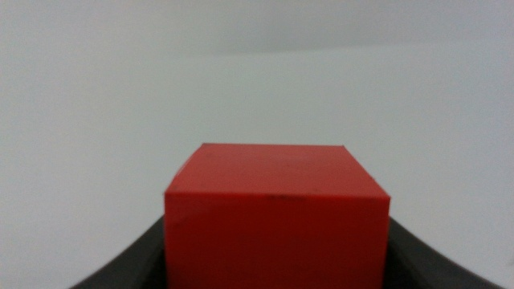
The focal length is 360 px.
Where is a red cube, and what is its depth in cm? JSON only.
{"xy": [277, 208], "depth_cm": 8.8}
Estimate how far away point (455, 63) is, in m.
0.21
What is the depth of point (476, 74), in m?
0.22
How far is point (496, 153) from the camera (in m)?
0.23
